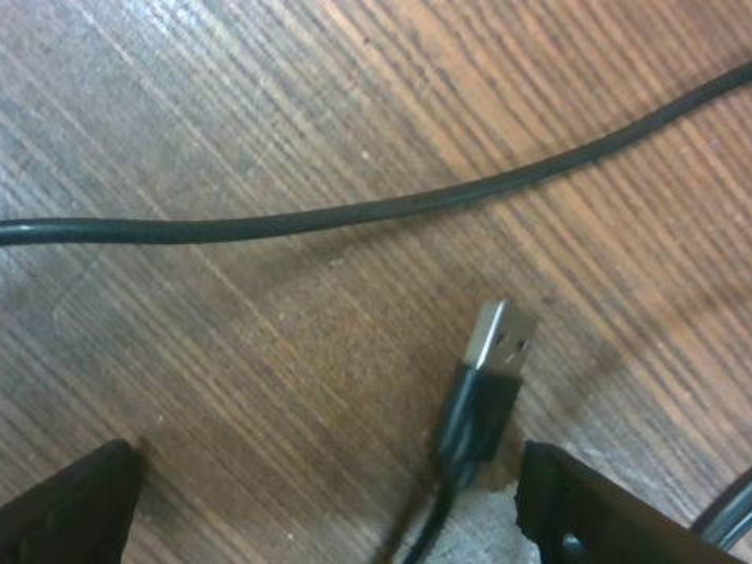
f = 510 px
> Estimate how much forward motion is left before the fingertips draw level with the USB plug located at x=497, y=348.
13 mm
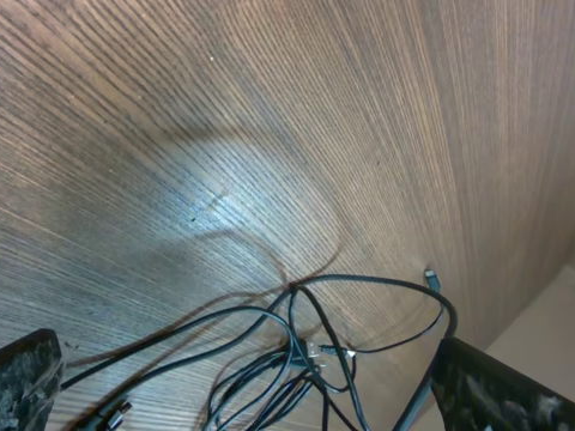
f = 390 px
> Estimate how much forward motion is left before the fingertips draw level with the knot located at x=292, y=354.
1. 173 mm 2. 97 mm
1
